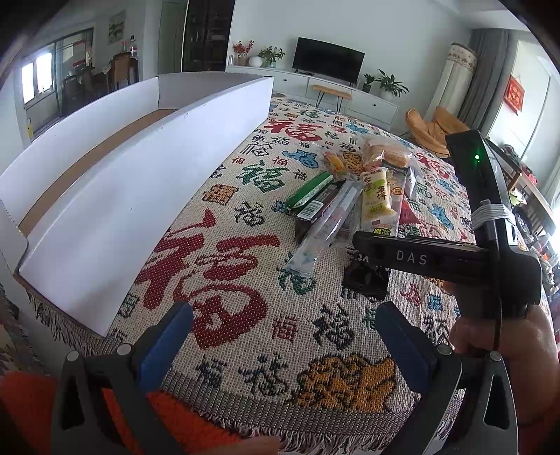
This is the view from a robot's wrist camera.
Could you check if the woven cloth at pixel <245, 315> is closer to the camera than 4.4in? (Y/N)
N
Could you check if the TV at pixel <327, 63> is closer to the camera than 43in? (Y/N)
N
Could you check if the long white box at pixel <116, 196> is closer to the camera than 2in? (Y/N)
N
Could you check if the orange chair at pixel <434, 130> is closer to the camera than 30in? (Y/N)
N
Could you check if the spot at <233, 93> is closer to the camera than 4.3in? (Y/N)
N
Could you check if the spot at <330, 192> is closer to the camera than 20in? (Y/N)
Y
